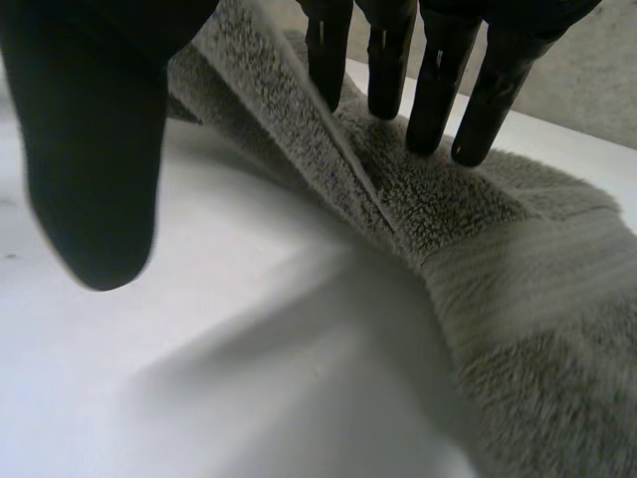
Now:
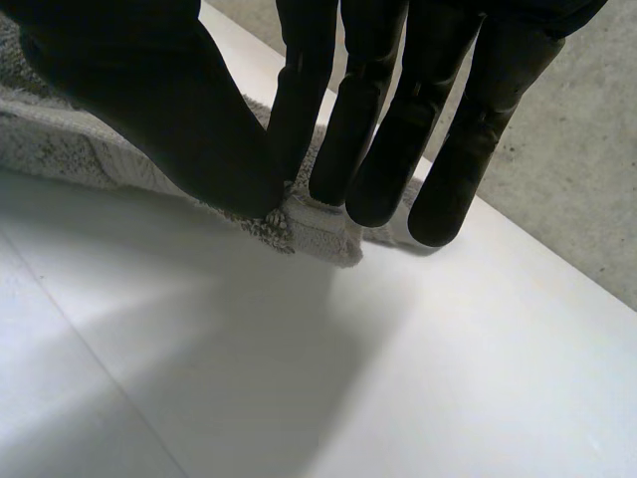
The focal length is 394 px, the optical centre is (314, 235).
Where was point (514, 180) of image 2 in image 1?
out of view
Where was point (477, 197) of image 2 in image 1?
[631, 149]
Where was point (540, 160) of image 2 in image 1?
out of view
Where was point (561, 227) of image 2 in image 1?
out of view
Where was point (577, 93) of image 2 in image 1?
out of view
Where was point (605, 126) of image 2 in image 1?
out of view
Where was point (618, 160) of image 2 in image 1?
out of view
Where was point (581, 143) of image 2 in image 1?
out of view
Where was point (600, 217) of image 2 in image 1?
out of view
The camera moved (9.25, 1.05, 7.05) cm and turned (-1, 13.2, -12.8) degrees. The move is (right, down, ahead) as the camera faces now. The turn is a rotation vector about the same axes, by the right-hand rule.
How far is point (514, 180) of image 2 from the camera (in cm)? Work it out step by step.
Match in image 1: out of view, so can't triangulate
Depth by eye: about 54.1 cm
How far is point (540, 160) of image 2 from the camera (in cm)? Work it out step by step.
Match in image 1: out of view, so can't triangulate
Depth by eye: about 51.8 cm
